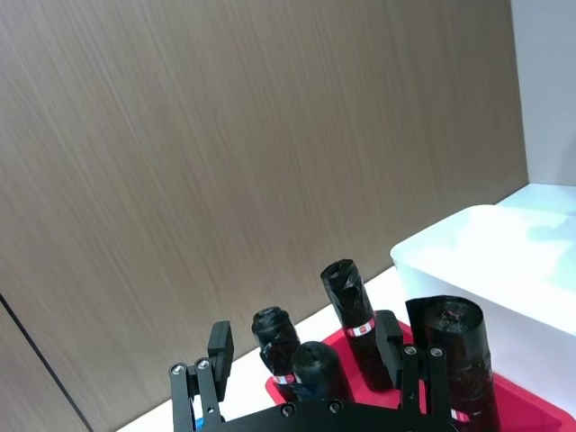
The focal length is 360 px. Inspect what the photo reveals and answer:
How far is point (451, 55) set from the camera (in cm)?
68.6

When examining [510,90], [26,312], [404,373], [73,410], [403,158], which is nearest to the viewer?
[404,373]

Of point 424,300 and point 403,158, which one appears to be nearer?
point 424,300

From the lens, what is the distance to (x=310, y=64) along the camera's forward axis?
0.562 metres

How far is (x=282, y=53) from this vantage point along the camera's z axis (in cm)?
53.9

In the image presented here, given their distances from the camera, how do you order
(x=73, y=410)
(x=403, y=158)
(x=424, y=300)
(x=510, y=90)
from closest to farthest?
(x=424, y=300) → (x=73, y=410) → (x=403, y=158) → (x=510, y=90)

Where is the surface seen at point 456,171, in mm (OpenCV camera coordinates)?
(348, -84, 736)

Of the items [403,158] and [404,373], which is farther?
[403,158]

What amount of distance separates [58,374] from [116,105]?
36.2 cm

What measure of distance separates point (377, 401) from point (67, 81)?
53.5 centimetres

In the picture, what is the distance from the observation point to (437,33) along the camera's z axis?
66.4 centimetres

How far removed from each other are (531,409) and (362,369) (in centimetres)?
17.2

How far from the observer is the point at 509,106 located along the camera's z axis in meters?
0.780

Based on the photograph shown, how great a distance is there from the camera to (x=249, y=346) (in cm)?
58.4

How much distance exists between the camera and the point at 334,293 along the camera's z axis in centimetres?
39.8

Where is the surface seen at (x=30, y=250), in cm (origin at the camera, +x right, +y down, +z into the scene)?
(-32.0, 4.8, 43.3)

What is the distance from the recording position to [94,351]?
479mm

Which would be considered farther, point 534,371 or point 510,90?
point 510,90

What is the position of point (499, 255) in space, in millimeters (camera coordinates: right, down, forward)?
(330, 68, 552)

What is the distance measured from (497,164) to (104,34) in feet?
2.583

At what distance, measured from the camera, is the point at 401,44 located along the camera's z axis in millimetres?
632

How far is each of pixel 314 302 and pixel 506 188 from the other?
538 millimetres

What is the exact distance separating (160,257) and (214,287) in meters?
0.094
